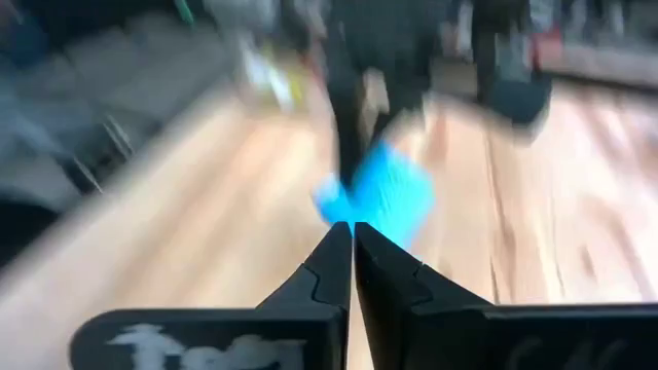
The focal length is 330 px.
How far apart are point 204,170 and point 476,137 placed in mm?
370

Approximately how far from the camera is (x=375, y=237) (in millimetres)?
91

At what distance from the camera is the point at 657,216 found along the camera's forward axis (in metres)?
0.364

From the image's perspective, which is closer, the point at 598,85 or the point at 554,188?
the point at 554,188

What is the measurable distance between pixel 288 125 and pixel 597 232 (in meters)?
0.382

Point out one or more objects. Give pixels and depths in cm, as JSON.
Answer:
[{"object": "sponge", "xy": [389, 197], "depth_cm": 23.1}]

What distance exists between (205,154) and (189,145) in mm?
31

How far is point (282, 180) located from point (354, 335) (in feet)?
0.631

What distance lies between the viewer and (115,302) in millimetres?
262

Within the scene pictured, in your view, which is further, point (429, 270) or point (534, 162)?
point (534, 162)

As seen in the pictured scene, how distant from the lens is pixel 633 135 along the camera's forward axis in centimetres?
49.9

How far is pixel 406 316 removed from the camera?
6.1cm

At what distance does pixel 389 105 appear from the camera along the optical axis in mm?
206

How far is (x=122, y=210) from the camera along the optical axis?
0.337 meters

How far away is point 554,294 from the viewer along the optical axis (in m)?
0.284

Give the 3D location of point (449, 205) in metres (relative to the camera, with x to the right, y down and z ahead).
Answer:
(0.133, 0.023, 0.365)

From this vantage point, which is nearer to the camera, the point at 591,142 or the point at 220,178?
the point at 220,178

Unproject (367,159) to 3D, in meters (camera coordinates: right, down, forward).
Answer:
(0.027, -0.016, 0.223)
